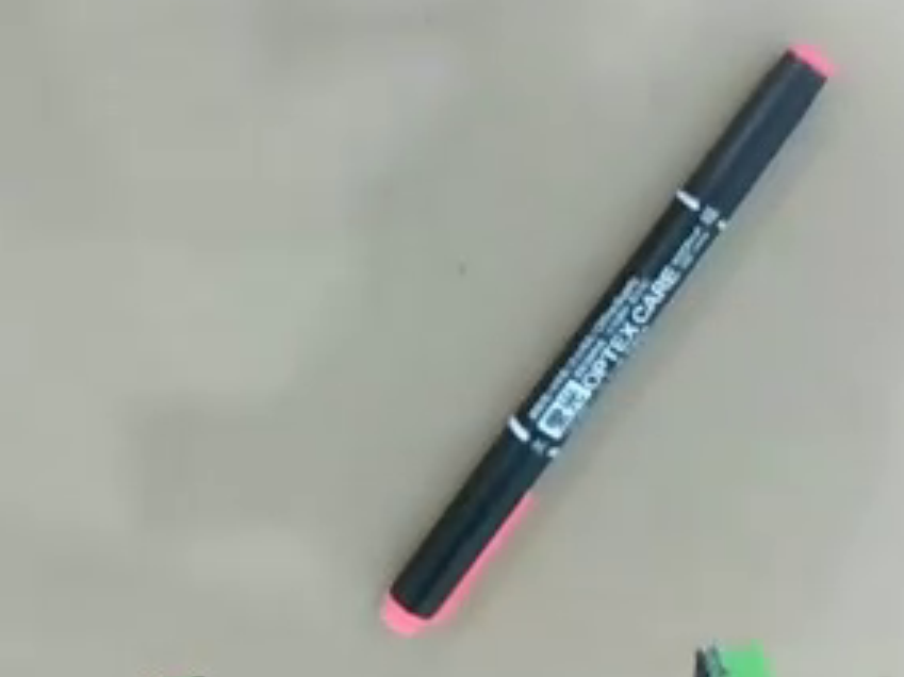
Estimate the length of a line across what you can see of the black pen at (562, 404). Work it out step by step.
Real span ≈ 13.3 cm
Edges: (400, 630), (815, 52)
Span in pixels = √((815 - 400)² + (630 - 52)²) = 712 px
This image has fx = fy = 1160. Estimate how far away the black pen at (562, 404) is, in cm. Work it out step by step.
Distance = focal length × real span / span in pixels = 1160 × 13.3 / 712 = 21.7 cm
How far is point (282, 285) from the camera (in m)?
0.207
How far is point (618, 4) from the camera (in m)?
0.186
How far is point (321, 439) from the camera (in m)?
0.219
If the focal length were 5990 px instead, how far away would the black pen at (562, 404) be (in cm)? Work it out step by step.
Distance = focal length × real span / span in pixels = 5990 × 13.3 / 712 = 111.9 cm
